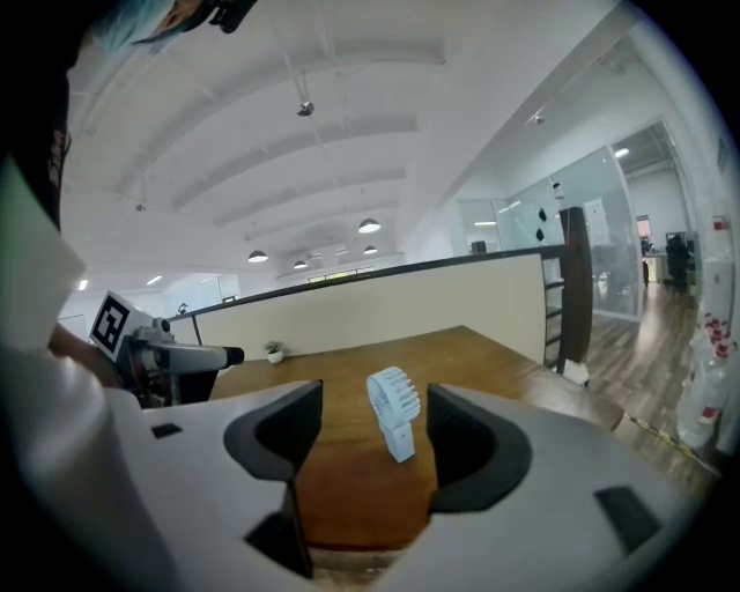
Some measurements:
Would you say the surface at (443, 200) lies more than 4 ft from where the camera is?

yes

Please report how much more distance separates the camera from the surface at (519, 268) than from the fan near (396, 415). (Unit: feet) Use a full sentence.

Along the optical axis, the surface at (519, 268) lies beyond the fan near (396, 415) by 1.6 ft.

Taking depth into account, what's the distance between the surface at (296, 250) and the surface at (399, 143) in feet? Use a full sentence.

distance from the surface at (296, 250) to the surface at (399, 143) is roughly 16.2 ft

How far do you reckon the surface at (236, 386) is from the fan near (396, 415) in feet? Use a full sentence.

As the crow flies, the surface at (236, 386) to the fan near (396, 415) is 1.9 ft.

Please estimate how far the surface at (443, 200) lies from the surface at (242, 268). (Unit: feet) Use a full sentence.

Measured in 3D, the distance from the surface at (443, 200) to the surface at (242, 268) is 20.9 ft.

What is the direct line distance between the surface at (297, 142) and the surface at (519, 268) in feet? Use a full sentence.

The straight-line distance between the surface at (297, 142) and the surface at (519, 268) is 12.4 ft.

